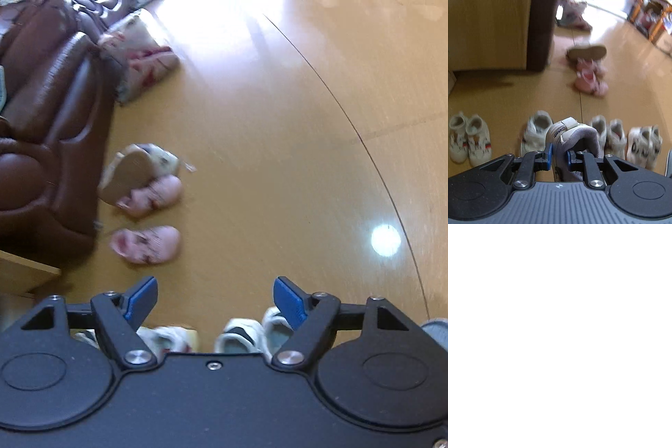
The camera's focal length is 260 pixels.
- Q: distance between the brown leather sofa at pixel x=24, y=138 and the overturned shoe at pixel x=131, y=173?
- 0.287 m.
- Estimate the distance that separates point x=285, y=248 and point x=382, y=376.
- 0.367 m.
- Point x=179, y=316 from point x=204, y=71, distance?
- 0.647 m.
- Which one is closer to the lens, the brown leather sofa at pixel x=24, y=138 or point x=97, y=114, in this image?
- The brown leather sofa at pixel x=24, y=138.
